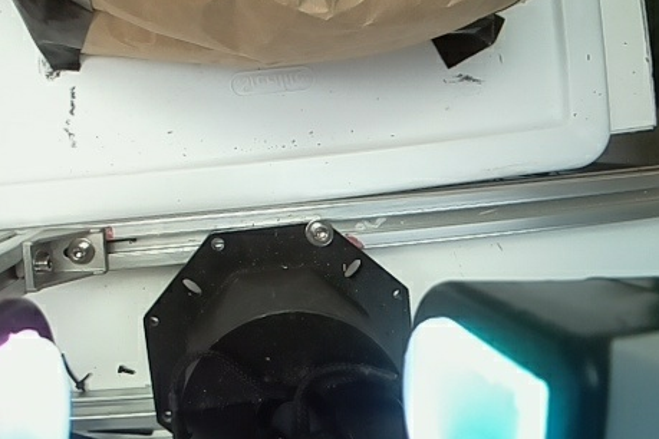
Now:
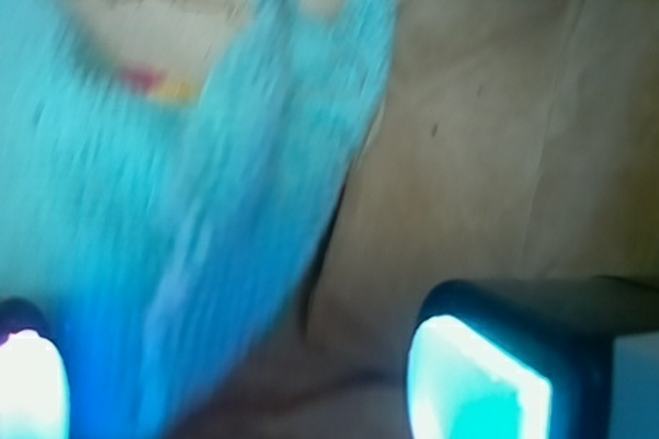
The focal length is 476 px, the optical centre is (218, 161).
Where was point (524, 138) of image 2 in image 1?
out of view
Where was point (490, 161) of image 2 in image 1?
out of view
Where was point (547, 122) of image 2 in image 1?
out of view
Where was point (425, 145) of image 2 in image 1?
out of view
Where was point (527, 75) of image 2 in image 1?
out of view
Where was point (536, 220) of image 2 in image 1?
out of view
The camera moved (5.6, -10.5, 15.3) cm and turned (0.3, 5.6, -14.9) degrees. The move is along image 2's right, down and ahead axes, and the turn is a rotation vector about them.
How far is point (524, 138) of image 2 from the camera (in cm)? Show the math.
In image 1: out of view, so can't triangulate
Estimated depth ≈ 11.9 cm
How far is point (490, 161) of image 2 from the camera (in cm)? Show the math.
In image 1: out of view, so can't triangulate
Estimated depth ≈ 11.9 cm
